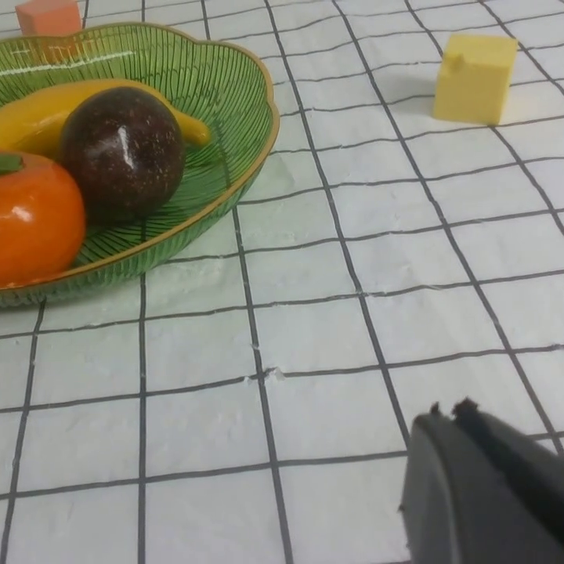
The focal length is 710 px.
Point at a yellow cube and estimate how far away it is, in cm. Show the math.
Position in the image: (479, 56)
Edges: (439, 71), (508, 85)
Apparent span = √((508 − 439)² + (85 − 71)²) = 70 px
True span ≈ 3.5 cm
Distance = focal length × true span ÷ apparent span = 710 × 3.5 ÷ 70 = 35.5 cm
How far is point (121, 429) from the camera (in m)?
0.272
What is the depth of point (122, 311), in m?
0.319
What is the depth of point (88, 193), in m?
0.338
